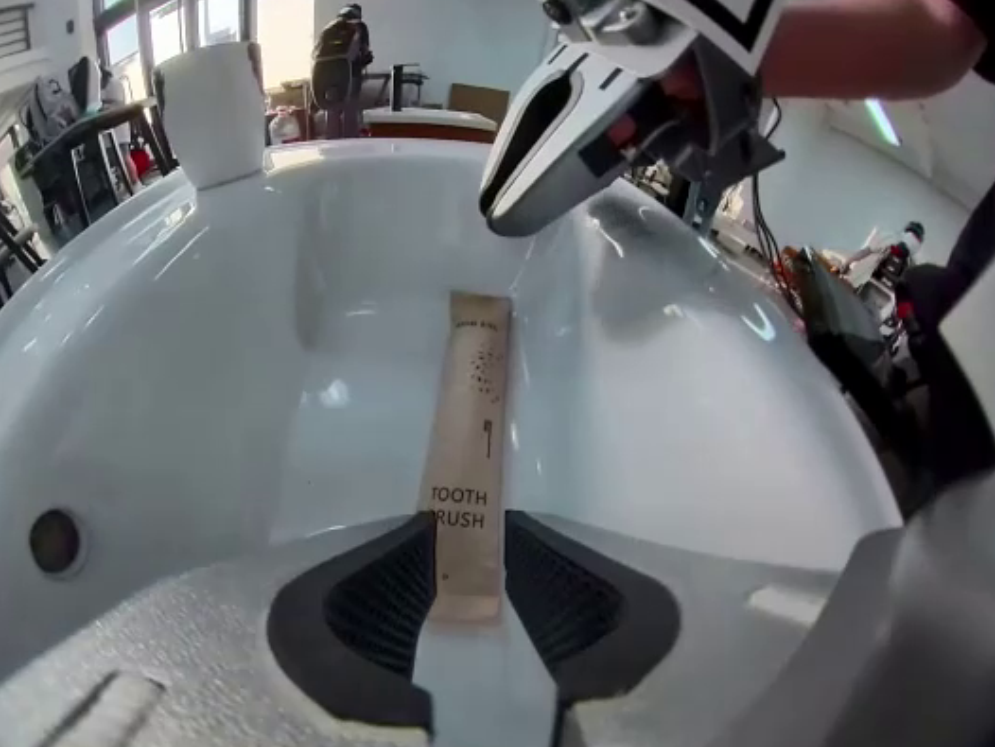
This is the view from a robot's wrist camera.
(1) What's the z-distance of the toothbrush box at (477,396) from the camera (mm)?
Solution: 177 mm
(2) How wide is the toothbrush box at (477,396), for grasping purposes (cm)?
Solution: 4.2 cm
